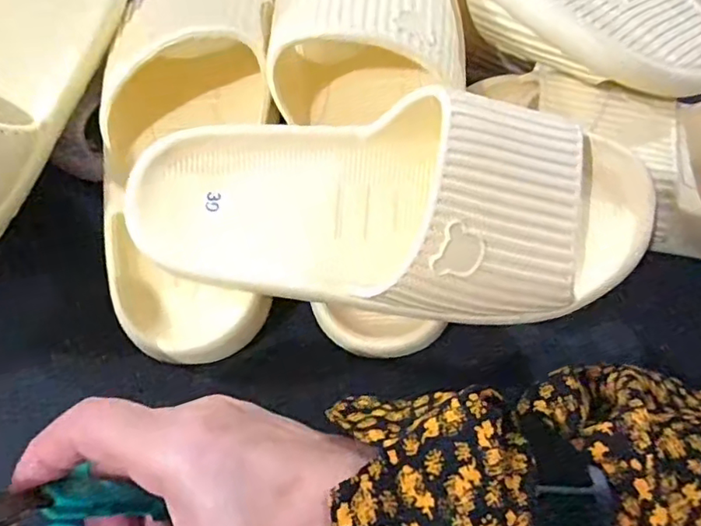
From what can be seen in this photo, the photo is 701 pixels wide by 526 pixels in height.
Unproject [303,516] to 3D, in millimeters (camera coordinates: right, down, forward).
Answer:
(-15, 78, 181)

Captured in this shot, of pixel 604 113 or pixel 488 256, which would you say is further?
pixel 604 113

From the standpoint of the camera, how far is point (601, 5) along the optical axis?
12.45 inches

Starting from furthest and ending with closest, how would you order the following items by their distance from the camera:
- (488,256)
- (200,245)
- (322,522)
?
1. (200,245)
2. (488,256)
3. (322,522)

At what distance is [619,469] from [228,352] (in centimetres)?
18.4

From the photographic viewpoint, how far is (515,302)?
0.26 meters

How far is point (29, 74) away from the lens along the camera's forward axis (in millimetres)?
319

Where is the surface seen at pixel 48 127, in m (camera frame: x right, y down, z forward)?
(-0.165, -0.074, 0.317)

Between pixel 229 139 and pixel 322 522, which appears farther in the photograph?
pixel 229 139

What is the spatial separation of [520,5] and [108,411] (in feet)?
0.96

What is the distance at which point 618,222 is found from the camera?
0.28 meters

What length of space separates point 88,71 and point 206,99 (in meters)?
0.07

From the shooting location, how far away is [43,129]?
31.4 centimetres

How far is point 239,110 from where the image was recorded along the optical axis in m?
0.35

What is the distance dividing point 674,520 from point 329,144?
0.705ft

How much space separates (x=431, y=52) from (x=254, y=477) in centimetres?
21.6

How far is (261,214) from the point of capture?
289 millimetres

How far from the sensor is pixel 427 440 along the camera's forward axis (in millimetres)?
197

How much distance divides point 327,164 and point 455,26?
0.356ft

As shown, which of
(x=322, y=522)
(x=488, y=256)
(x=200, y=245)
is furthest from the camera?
(x=200, y=245)

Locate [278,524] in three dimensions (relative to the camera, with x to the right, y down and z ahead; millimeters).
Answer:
(-22, 80, 180)

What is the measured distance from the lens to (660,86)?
0.31 metres

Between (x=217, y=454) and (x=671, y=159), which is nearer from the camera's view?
(x=217, y=454)
